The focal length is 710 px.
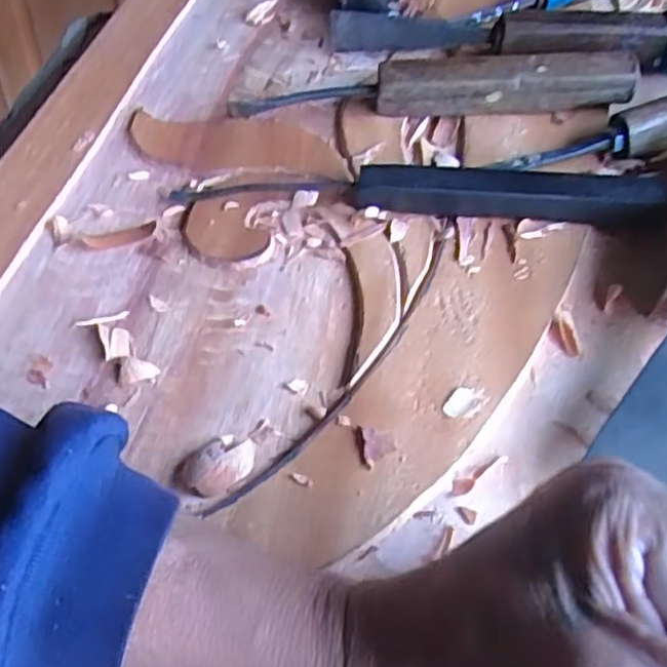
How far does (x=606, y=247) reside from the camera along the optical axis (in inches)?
13.74

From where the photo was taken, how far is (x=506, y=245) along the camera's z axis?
0.345 metres

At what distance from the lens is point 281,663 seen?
17.7cm

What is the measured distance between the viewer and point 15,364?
0.309 meters

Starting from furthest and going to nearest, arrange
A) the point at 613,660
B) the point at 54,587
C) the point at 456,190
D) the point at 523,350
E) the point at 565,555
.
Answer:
the point at 456,190 > the point at 523,350 > the point at 54,587 > the point at 565,555 > the point at 613,660

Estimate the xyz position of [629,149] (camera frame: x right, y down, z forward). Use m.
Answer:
(0.152, -0.094, 0.373)

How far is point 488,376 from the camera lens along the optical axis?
0.983ft

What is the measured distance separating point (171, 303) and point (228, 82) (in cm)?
17.3

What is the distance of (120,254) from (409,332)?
14.9 cm

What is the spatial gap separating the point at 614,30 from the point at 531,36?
4.6cm

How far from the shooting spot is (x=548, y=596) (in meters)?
0.155

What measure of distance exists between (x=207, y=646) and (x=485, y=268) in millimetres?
219

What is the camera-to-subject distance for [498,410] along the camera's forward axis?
0.289 meters

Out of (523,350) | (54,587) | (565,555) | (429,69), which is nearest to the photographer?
(565,555)

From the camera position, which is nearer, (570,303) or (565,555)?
(565,555)

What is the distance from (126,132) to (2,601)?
0.294m

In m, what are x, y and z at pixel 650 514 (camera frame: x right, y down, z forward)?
(0.071, 0.041, 0.159)

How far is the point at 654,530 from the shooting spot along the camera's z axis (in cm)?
15.7

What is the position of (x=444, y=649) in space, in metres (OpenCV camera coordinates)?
(0.026, 0.072, 0.159)

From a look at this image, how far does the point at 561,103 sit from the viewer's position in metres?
0.395

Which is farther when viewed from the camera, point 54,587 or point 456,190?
point 456,190

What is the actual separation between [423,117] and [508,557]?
291mm

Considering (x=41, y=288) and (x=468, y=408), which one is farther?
(x=41, y=288)
